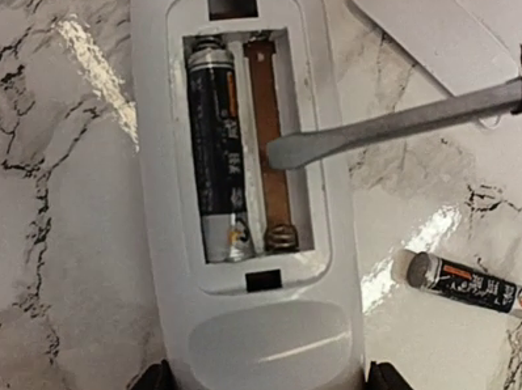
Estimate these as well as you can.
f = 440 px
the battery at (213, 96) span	4.5 centimeters
